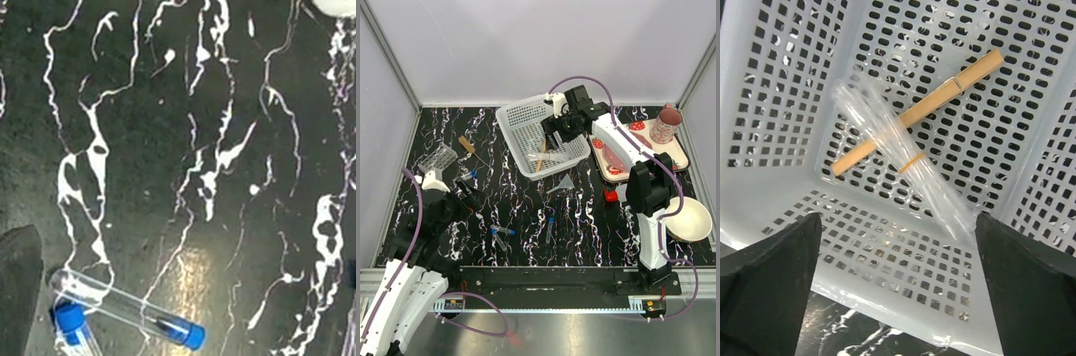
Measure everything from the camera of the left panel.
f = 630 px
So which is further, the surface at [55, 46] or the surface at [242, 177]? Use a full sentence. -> As for the surface at [55, 46] and the surface at [242, 177], the farther away is the surface at [242, 177].
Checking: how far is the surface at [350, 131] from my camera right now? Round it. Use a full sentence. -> The picture puts the surface at [350, 131] at a depth of 41 cm.
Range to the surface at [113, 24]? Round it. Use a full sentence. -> From the viewpoint of this photo, the surface at [113, 24] is 32 cm away.
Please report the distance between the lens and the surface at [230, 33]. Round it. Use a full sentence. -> From where the picture was taken, the surface at [230, 33] is about 36 cm away.
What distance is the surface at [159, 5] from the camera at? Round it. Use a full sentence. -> The surface at [159, 5] sits 34 cm from the camera.
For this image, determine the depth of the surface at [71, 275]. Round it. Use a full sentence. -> The surface at [71, 275] lies at roughly 30 cm from the camera.
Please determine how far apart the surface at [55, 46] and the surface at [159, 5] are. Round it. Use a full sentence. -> The straight-line distance between the surface at [55, 46] and the surface at [159, 5] is 6 cm.
